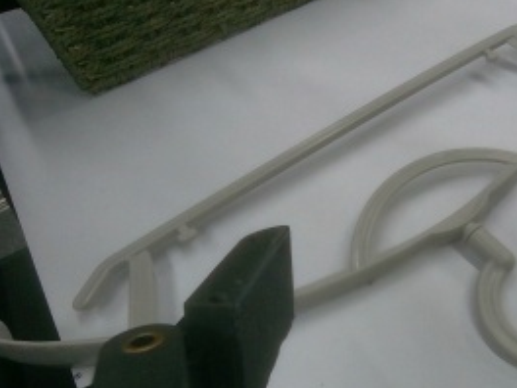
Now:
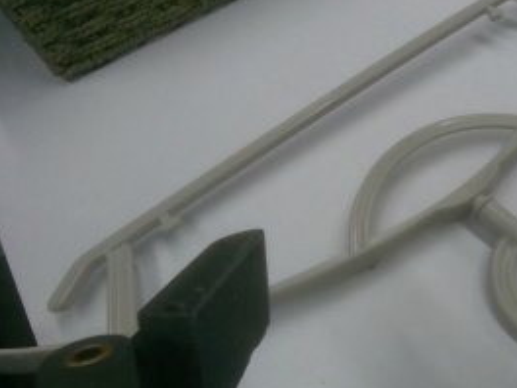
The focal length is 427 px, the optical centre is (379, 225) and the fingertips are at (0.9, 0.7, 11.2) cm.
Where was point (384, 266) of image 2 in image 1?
[381, 283]
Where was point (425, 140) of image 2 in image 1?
[424, 169]
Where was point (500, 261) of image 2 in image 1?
[486, 282]
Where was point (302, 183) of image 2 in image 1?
[310, 202]
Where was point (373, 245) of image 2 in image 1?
[372, 263]
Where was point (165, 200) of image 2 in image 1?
[183, 213]
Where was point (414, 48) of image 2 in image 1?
[417, 83]
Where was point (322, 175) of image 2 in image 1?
[328, 196]
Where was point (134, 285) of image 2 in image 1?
[153, 288]
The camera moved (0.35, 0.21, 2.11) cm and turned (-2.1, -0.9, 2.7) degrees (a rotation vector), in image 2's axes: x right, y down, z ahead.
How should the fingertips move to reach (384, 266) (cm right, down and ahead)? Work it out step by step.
In image 1: (381, 283)
Lens distortion: small
Without the rotation = (381, 283) rotated by (2.1, 0.9, -2.7) degrees = (390, 267)
Disparity in x = 390 - 384 = 6 px, too small to triangulate
Depth ≈ 19.3 cm
Right of the camera = (x - centre x) × depth / focal length = (384 - 379) × 19.3 / 427 = 0.2 cm
Down from the camera = (y - centre y) × depth / focal length = (266 - 225) × 19.3 / 427 = 1.9 cm
Offset = (right, down, depth) - fingertips = (0.2, 1.9, 19.3) - (0.9, 0.7, 11.2) = (-0.7, 1.2, 8.1) cm
Between the fingers? no
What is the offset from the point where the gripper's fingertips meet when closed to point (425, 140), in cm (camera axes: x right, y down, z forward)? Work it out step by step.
In image 1: (424, 169)
Lens distortion: small
Without the rotation = (424, 169) rotated by (2.1, 0.9, -2.7) degrees = (428, 151)
Disparity in y = 151 - 140 = 11 px
Pixels from centre = 151 - 225 = -74 px
Depth = (focal length × move down - pixels from centre × move ahead) / disparity = (427 × 0.21 - (-74) × 2.11) / 11 = (89.67 - (-156.14)) / 11 = 245.81 / 11 = 22.3 cm
Right of the camera = (x - centre x) × depth / focal length = (425 - 379) × 22.3 / 427 = 2.4 cm
Down from the camera = (y - centre y) × depth / focal length = (140 - 225) × 22.3 / 427 = -4.4 cm
Offset = (right, down, depth) - fingertips = (2.4, -4.4, 22.3) - (0.9, 0.7, 11.2) = (1.5, -5.1, 11.1) cm
Between the fingers? no
